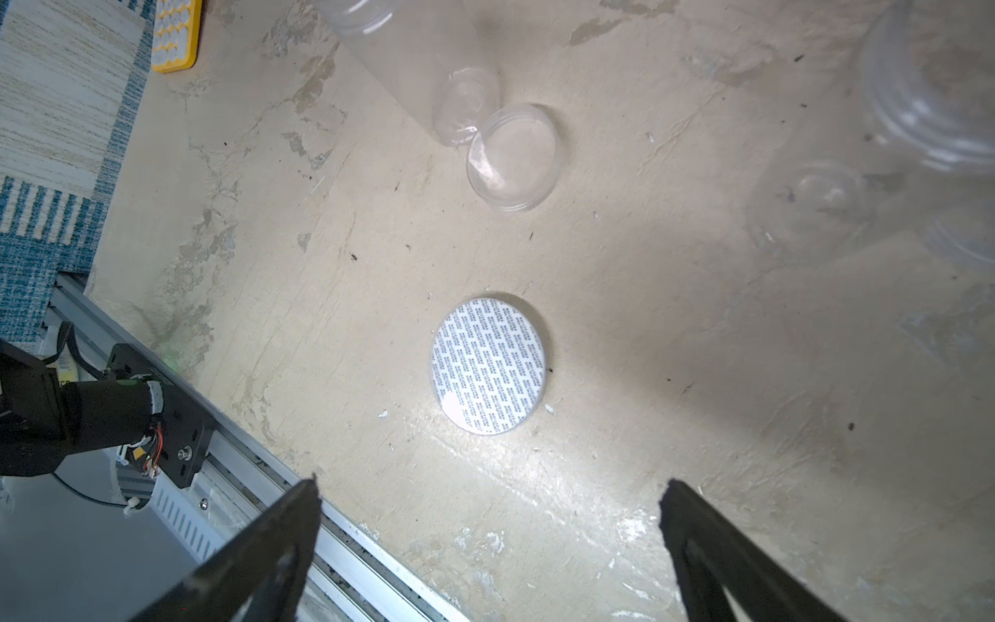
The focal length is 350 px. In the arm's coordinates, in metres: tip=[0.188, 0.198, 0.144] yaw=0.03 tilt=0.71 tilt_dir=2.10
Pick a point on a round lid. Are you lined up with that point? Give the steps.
Round lid: pixel (488, 357)
Where the gripper would land if it went straight down: (575, 428)
Gap right in the picture ≈ -0.055 m
Gap up in the picture ≈ 0.040 m
Picture right, in the arm's axes = (cos(yaw), sin(yaw)) = (cos(0.03), sin(0.03)) = (1.000, 0.030)
Picture up, in the arm's axes = (-sin(yaw), cos(yaw)) = (-0.030, 1.000)
Move = gap right * picture right + gap up * picture up = -0.055 * (1.000, 0.030) + 0.040 * (-0.030, 1.000) = (-0.056, 0.038) m
Goal = tip + move = (0.188, 0.198) + (-0.056, 0.038) = (0.132, 0.236) m
Length of the move = sqrt((-0.056)^2 + 0.038^2) = 0.068 m
Lined up (within 0.02 m)? 0.068 >= 0.02, so no
